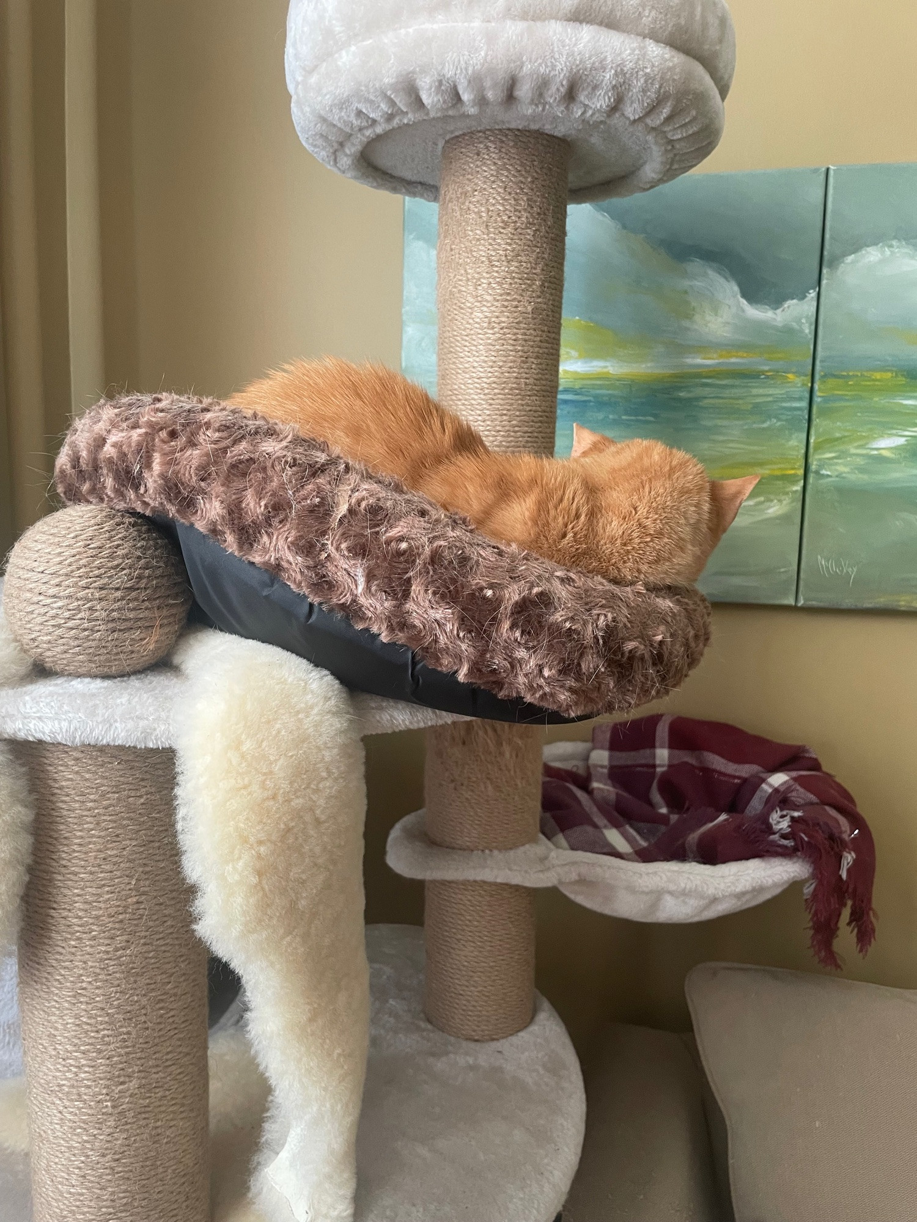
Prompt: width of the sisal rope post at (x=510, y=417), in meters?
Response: Somewhere near 0.110 m.

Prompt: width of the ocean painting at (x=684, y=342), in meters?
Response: Somewhere near 0.555 m.

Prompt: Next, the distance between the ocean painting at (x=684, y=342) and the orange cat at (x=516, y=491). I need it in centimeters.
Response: Around 61.8 cm.

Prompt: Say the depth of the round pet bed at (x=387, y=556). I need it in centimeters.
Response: The depth is 60.5 cm.

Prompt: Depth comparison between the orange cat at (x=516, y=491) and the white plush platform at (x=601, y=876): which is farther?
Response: The white plush platform is further.

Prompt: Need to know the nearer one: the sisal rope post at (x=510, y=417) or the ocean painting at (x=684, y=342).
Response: The sisal rope post is closer to the camera.

